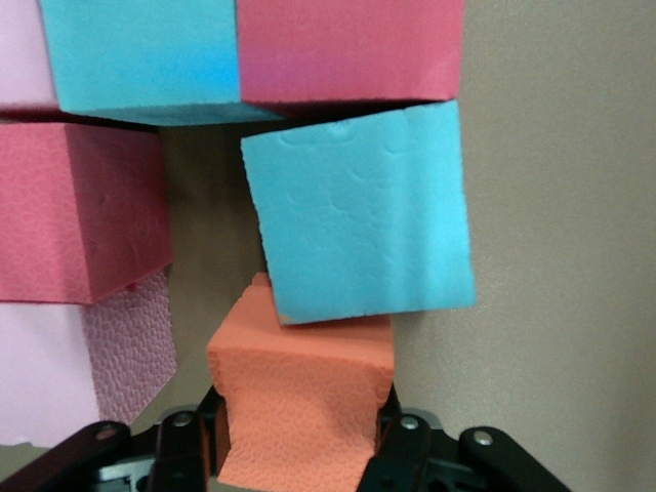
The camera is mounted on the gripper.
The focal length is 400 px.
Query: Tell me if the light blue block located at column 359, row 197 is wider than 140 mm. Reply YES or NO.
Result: NO.
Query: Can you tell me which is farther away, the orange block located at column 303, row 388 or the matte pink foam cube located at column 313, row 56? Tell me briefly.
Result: The orange block is further away.
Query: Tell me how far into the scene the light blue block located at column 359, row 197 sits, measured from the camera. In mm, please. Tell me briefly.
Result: 113 mm from the camera.
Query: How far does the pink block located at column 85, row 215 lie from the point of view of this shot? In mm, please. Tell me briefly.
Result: Approximately 131 mm.
